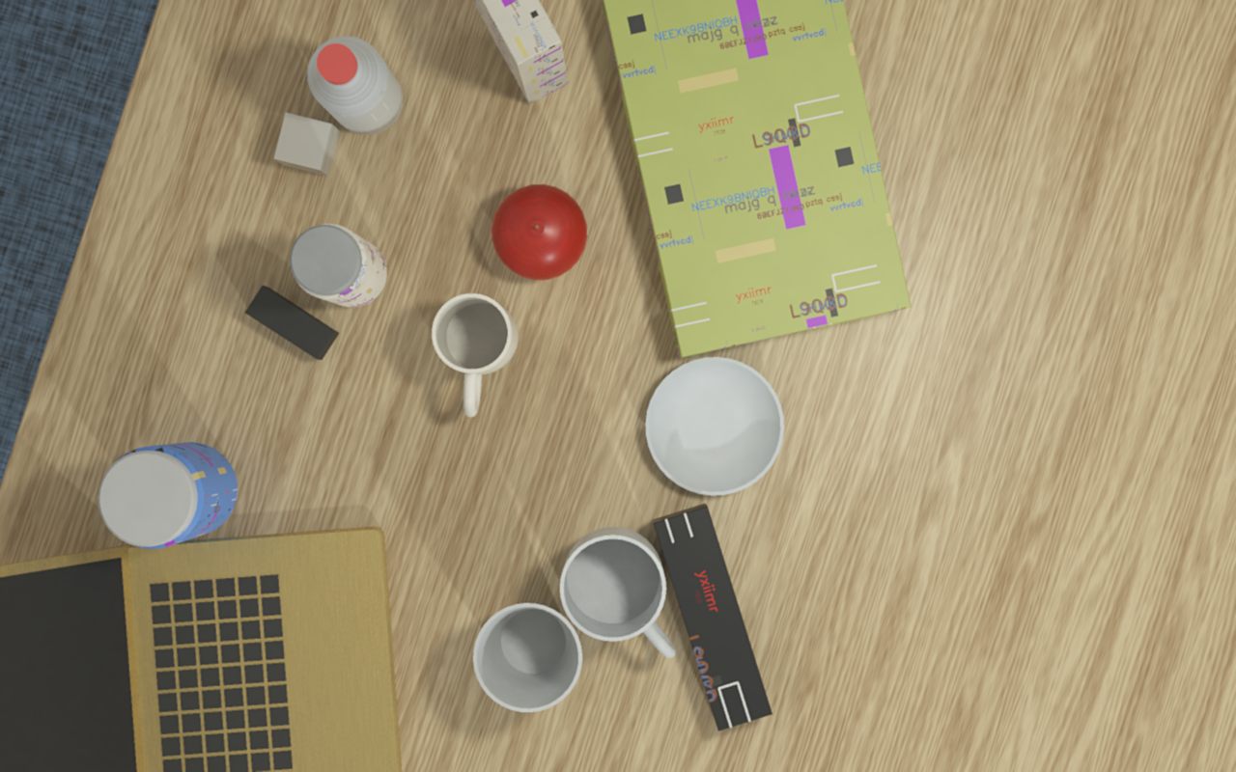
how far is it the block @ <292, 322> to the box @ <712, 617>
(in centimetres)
44 centimeters or so.
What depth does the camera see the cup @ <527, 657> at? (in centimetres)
I'd estimate 147 centimeters.
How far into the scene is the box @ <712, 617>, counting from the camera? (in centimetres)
The camera is 144 centimeters from the box @ <712, 617>.
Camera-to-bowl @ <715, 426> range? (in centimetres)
It's 147 centimeters away.
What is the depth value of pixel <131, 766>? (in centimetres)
I'd say 145 centimeters.
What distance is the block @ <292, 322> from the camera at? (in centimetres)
Roughly 145 centimeters from the viewpoint.
